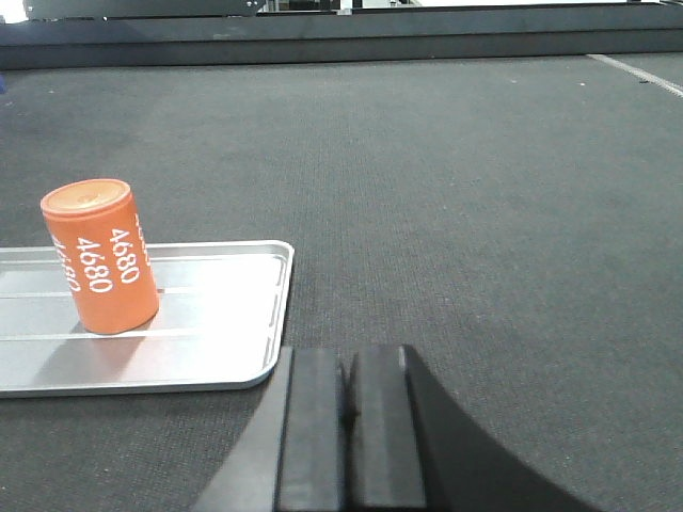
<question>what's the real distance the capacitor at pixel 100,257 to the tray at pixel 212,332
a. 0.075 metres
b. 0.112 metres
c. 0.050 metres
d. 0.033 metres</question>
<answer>a. 0.075 metres</answer>
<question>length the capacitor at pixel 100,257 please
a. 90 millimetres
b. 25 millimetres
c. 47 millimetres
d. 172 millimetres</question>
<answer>a. 90 millimetres</answer>
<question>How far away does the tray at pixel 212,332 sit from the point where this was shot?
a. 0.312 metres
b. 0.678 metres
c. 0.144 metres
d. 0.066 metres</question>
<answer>a. 0.312 metres</answer>
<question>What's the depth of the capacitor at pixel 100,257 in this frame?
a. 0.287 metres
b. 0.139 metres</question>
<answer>a. 0.287 metres</answer>
